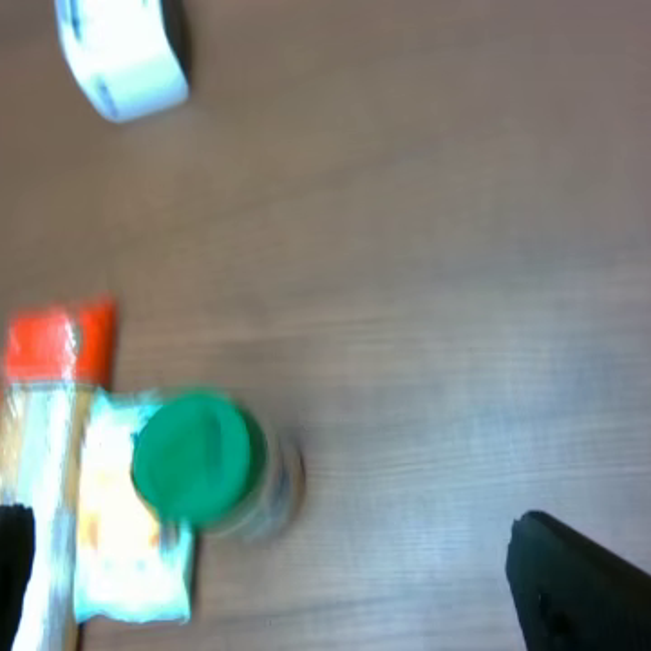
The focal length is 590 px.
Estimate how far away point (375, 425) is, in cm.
33.7
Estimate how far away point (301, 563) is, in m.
0.323
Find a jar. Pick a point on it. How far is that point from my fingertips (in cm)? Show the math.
Where the fingertips would meet: pixel (272, 538), depth ~ 9.5 cm
Jar: pixel (219, 480), depth ~ 26.9 cm
Ahead = object depth - fingertip depth = 26.9 - 9.5 = 17.4 cm
Right of the fingertips ~ -2.4 cm
Down from the fingertips ~ 3.7 cm
Straight-line distance = sqrt(ahead**2 + right**2 + down**2) = sqrt(17.4**2 + (-2.4)**2 + 3.7**2) = 18.0 cm
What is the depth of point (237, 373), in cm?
38.1
